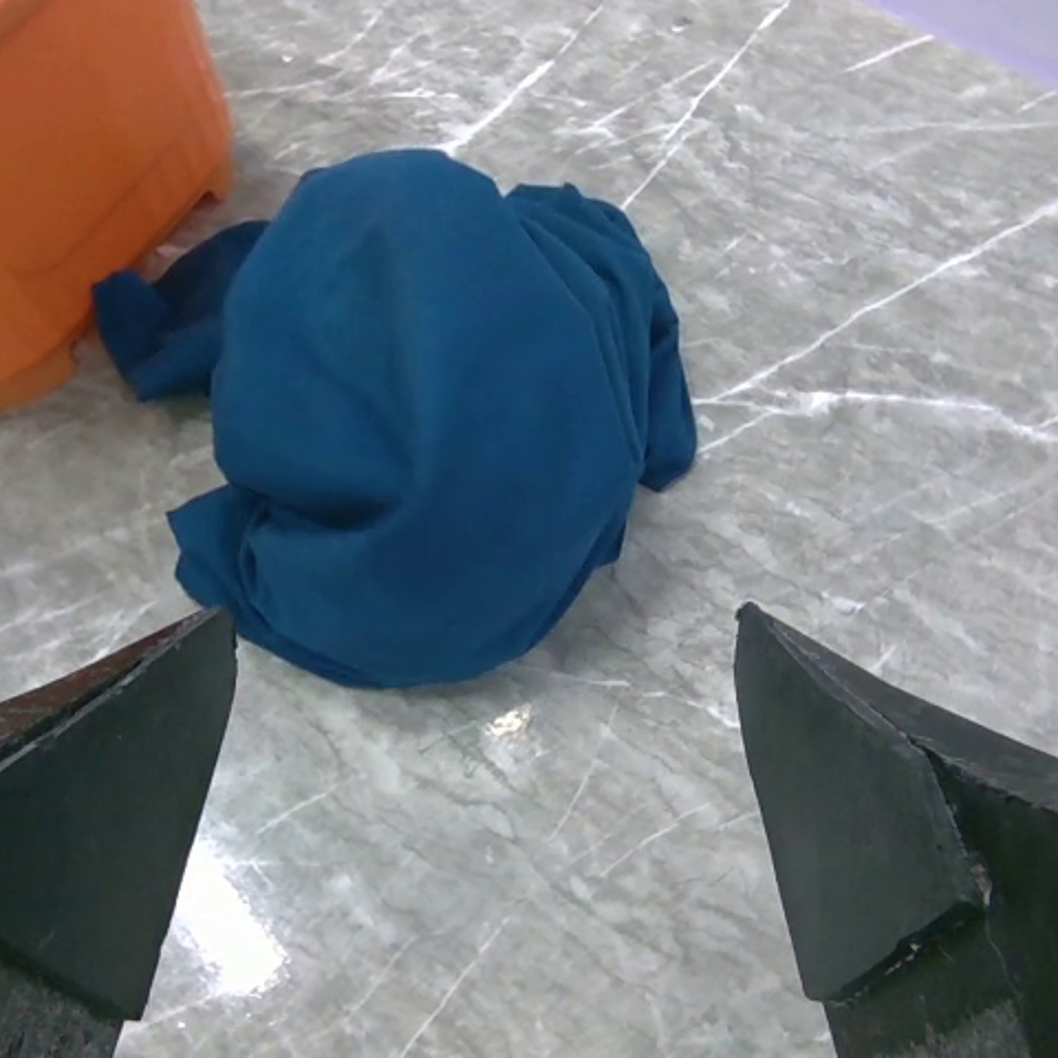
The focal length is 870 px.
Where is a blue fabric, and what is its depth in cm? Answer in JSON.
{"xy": [433, 358], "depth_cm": 28.9}
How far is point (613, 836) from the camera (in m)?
0.331
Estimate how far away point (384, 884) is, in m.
0.328
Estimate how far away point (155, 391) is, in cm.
41.6
